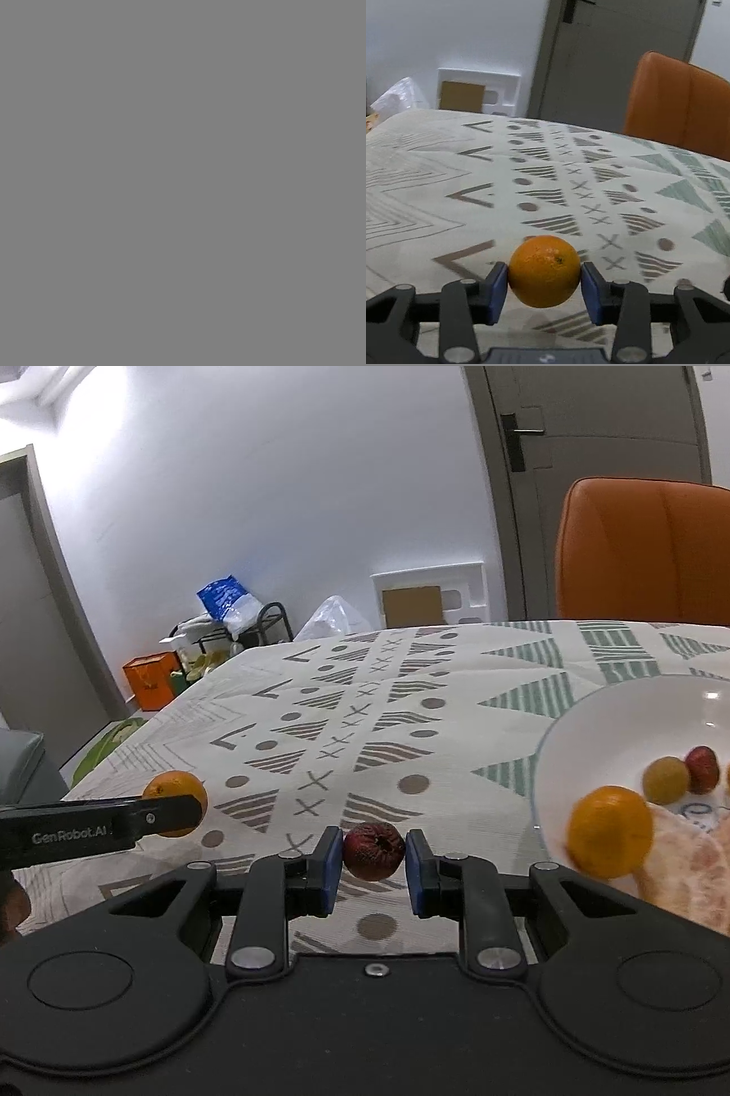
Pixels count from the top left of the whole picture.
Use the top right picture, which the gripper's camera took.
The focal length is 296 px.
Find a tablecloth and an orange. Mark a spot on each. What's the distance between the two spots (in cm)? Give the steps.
Tablecloth: at (410, 187), depth ≈ 25.8 cm
Orange: at (543, 270), depth ≈ 13.2 cm
Offset across the image ≈ 13.4 cm
Depth offset = 25.8 - 13.2 = 12.6 cm
Distance = √(offset across the image² + depth offset²) = √(13.4² + 12.6²) = 18.4 cm
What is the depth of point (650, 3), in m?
1.305
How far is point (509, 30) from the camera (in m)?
1.369
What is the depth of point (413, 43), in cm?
133.9
